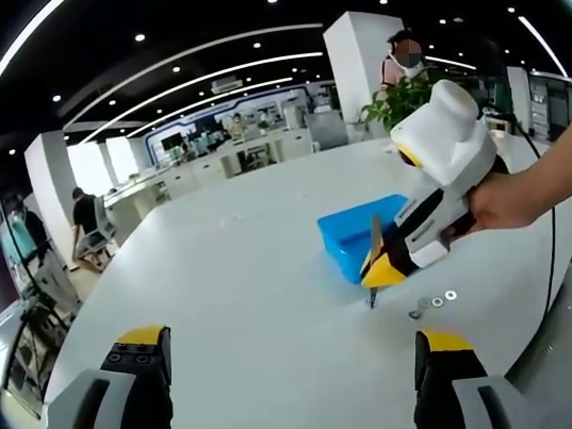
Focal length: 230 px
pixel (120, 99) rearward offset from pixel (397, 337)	2925 mm
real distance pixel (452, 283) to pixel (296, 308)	216 mm
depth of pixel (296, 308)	281 mm
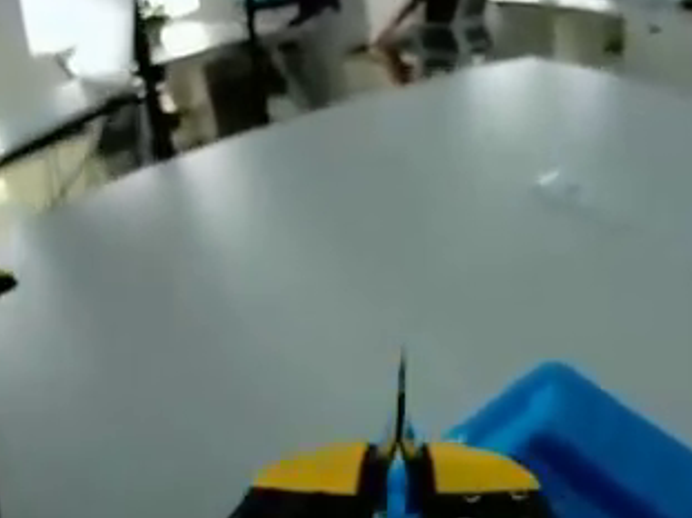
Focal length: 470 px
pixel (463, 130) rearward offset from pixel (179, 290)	235 mm
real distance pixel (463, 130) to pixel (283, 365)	469 mm
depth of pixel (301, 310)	378 mm
